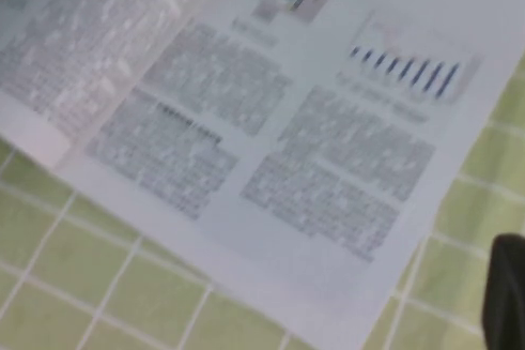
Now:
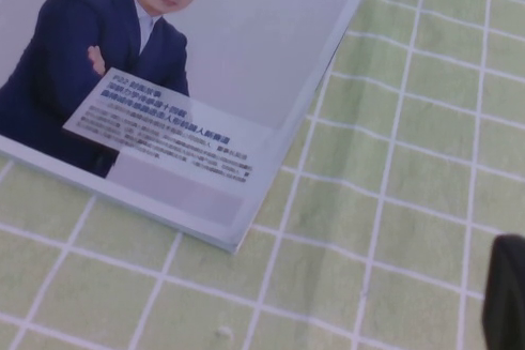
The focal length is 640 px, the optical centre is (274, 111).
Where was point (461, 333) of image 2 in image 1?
out of view
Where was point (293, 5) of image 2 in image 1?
[438, 39]
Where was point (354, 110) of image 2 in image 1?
[493, 171]
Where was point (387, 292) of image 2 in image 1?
out of view
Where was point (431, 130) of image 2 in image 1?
out of view
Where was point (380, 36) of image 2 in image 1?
out of view
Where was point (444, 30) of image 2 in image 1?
out of view
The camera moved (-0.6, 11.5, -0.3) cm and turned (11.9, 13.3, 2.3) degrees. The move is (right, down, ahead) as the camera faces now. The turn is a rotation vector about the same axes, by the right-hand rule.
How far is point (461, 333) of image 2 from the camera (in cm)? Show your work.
In image 1: out of view, so can't triangulate
Depth ≈ 31.6 cm
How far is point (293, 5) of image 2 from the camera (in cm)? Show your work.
In image 1: (438, 39)
Lens distortion: small
With the camera's turn undone = (438, 39) rotated by (-11.9, -13.3, -2.3) degrees = (285, 170)
Disparity in y = 170 − 5 = 165 px
Pixels from centre = 170 − 111 = 59 px
Depth = (focal length × move down − pixels from centre × move ahead) ÷ disparity = (640 × 11.5 − 59 × (-0.3)) ÷ 165 = (7360 − (-17.7)) ÷ 165 = 7377.7 ÷ 165 = 44.7 cm
